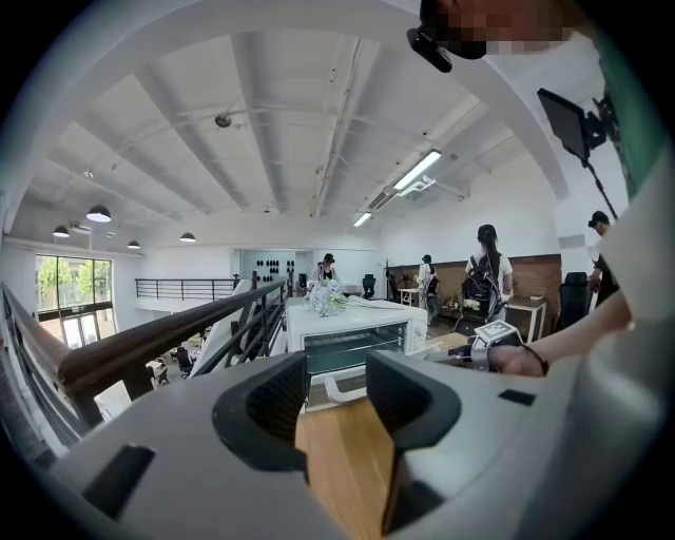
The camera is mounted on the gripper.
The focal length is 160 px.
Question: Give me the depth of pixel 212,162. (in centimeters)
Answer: 279.7 cm

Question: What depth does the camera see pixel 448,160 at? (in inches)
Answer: 89.1 in

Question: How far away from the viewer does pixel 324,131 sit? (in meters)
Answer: 2.261 m

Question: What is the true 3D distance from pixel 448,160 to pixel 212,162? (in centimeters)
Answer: 515.0 cm

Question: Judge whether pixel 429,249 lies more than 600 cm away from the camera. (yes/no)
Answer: no

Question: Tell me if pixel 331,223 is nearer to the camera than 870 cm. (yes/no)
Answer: yes

